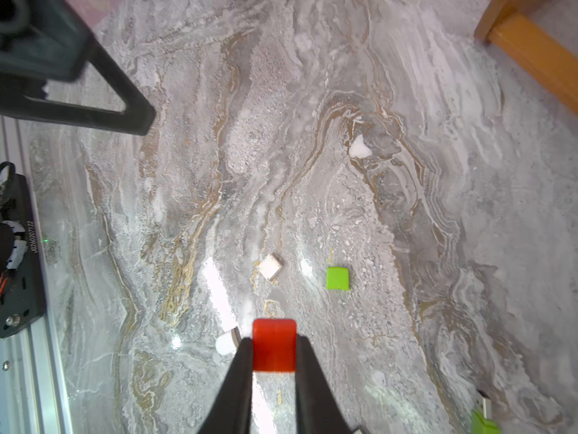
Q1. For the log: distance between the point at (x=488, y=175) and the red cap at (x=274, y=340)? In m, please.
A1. 0.208m

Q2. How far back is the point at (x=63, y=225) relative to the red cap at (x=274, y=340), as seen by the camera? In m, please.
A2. 0.203m

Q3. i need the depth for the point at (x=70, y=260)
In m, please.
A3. 0.281m

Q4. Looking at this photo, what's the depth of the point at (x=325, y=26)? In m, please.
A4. 0.255m

